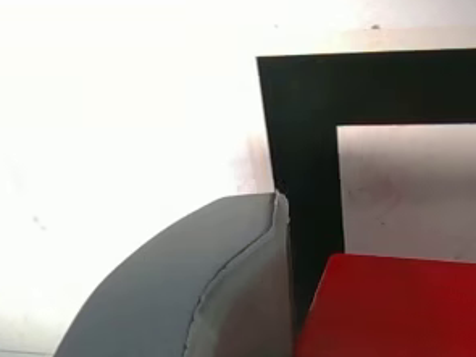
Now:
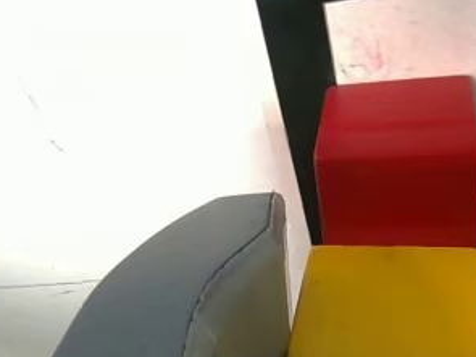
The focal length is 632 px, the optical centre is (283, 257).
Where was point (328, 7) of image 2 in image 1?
[341, 130]
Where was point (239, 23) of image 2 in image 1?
[244, 133]
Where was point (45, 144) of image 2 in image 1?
[25, 221]
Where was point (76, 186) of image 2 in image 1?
[54, 264]
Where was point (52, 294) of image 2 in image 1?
out of view
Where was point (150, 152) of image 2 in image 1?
[136, 243]
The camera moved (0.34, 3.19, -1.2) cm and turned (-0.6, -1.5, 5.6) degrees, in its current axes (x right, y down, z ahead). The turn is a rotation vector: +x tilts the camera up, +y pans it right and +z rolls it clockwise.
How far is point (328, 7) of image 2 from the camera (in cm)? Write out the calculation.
In image 1: (341, 130)
Lens distortion: small
Corrected for the turn = (341, 130) rotated by (0.6, 1.5, -5.6) degrees = (345, 117)
Parallax in y = 117 - 7 = 110 px
Pixels from centre = 117 - 257 = -140 px
Depth = (focal length × move down - pixels from centre × move ahead) / parallax = (632 × 3.19 - (-140) × (-1.2)) / 110 = (2016.08 - 168) / 110 = 1848.08 / 110 = 16.8 cm
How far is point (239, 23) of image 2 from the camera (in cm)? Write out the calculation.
In image 1: (244, 133)
Lens distortion: small
Corrected for the turn = (244, 133) rotated by (0.6, 1.5, -5.6) degrees = (248, 130)
Parallax in y = 130 - 23 = 107 px
Pixels from centre = 130 - 257 = -127 px
Depth = (focal length × move down - pixels from centre × move ahead) / parallax = (632 × 3.19 - (-127) × (-1.2)) / 107 = (2016.08 - 152.4) / 107 = 1863.68 / 107 = 17.4 cm
